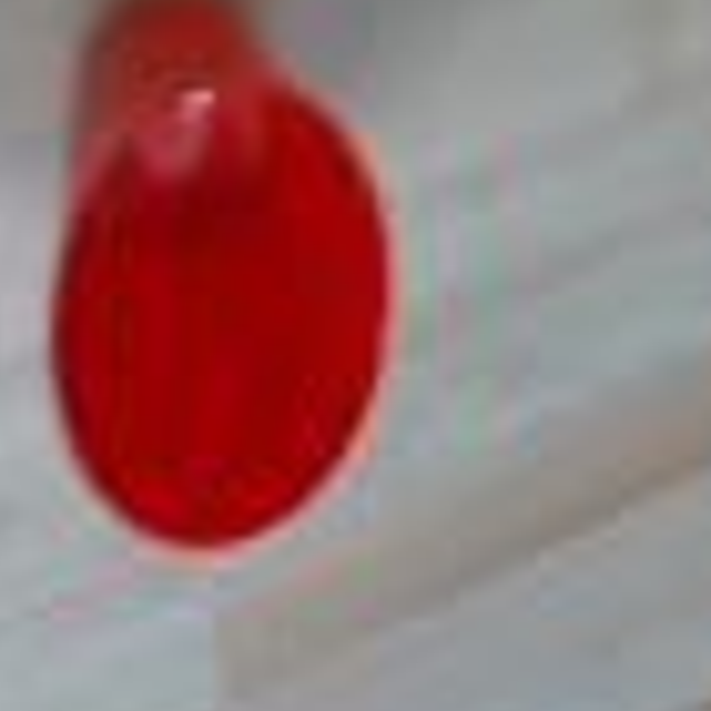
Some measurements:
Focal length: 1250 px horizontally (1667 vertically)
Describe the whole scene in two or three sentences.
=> A smooth, shiny object with an oval face reaches in from the top left of a blurry close-up. Behind it is a pale surface with a wood-like grain, crossed by slanted strips, one of them more tan than the rest.
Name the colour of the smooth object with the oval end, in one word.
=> Red
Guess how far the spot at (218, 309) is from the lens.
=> 0.321 metres.
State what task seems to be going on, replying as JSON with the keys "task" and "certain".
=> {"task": "unclear; no action is visible, only a smooth object above or on a wood-like surface", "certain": false}
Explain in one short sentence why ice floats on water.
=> Ice floats because it is less dense than liquid water.
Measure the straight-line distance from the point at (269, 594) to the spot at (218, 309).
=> 0.090 metres.
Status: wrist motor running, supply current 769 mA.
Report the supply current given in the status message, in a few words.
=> 769 mA
